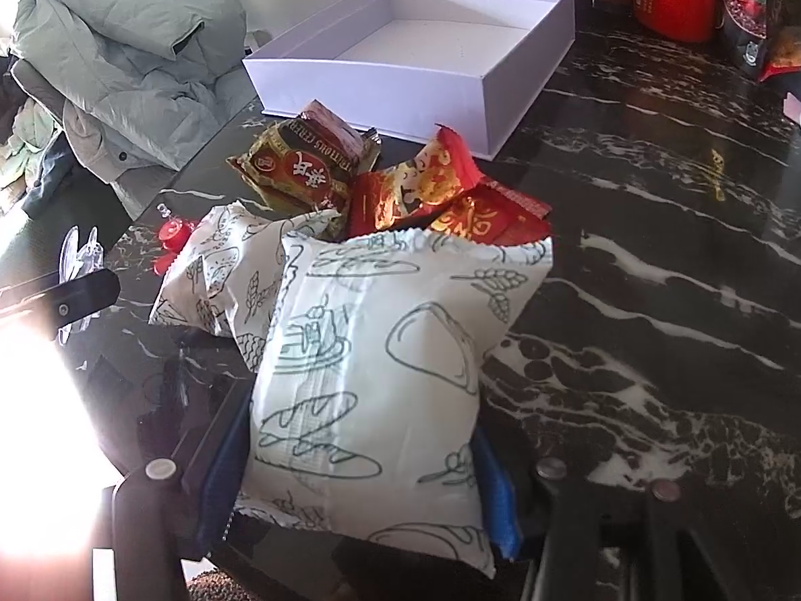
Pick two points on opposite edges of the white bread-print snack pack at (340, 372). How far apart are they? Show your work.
True size ~ 5.4 cm
Edge pixels: (262, 358), (479, 399)
Size in the image = sqrt((479 - 262)**2 + (399 - 358)**2) = 221 px
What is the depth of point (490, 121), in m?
0.226
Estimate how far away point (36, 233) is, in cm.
75.9
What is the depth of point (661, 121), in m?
0.227
